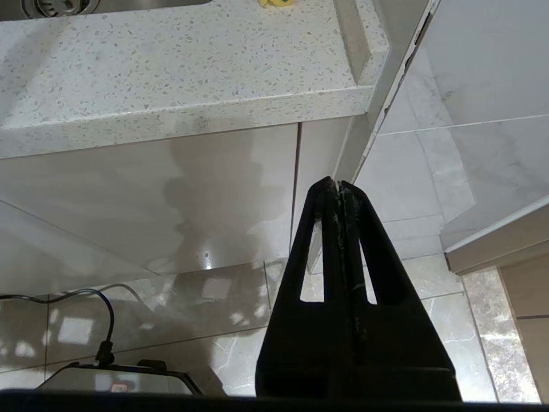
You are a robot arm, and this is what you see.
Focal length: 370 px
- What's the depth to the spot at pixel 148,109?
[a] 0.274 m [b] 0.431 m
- [a]
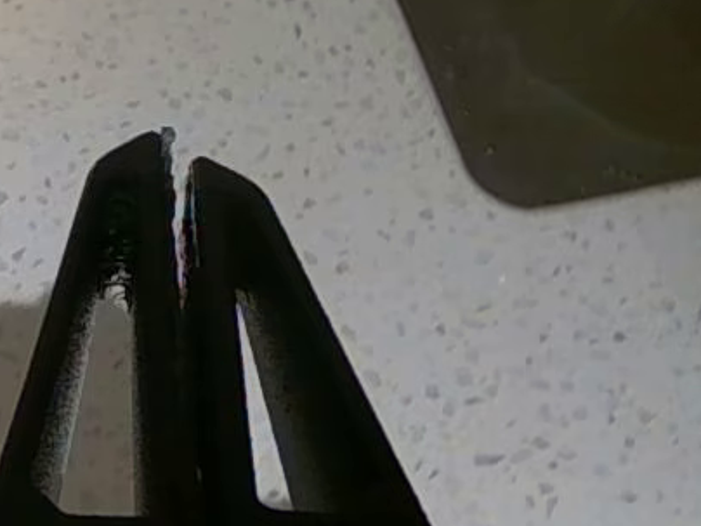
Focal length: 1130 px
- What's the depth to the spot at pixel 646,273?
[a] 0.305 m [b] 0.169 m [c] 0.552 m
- [a]
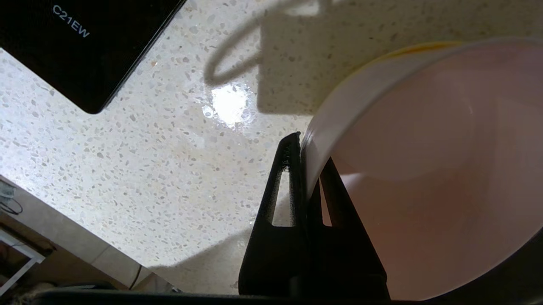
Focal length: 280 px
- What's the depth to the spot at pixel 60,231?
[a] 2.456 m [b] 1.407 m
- [b]
